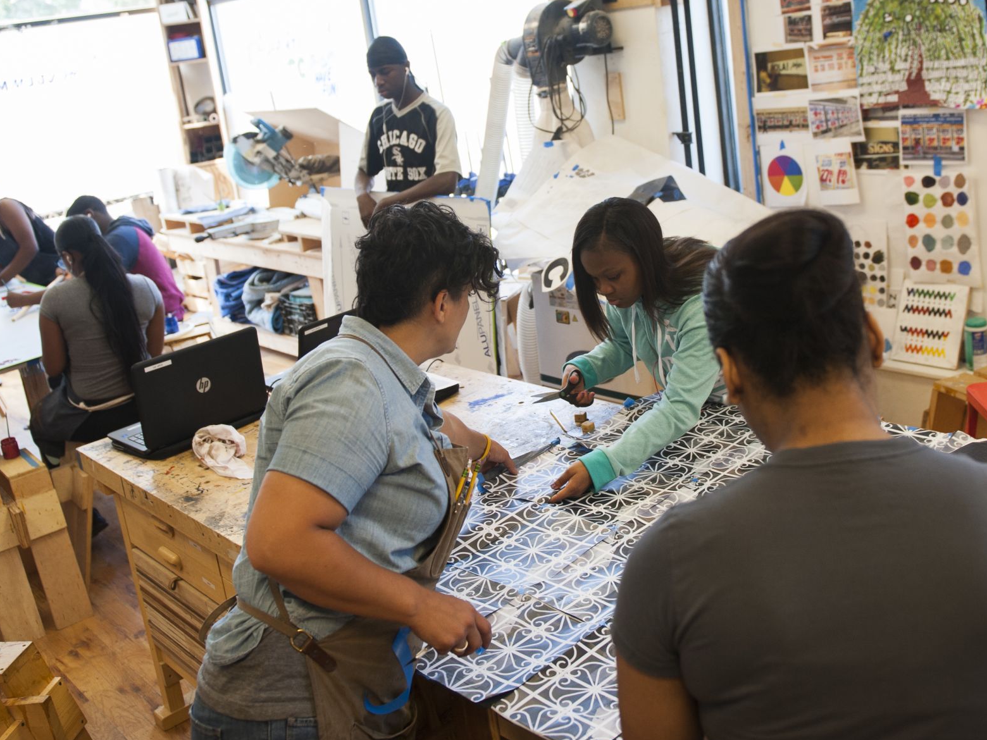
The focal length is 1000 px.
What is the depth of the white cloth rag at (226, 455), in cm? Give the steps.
Edge pixels: (192, 448), (246, 448)
Actual size ~ 13.3 cm
Apparent size = 246 - 192 = 54 px
Distance from the camera = focal length * actual size / apparent size = 1000 * 13.3 / 54 = 246.3 cm
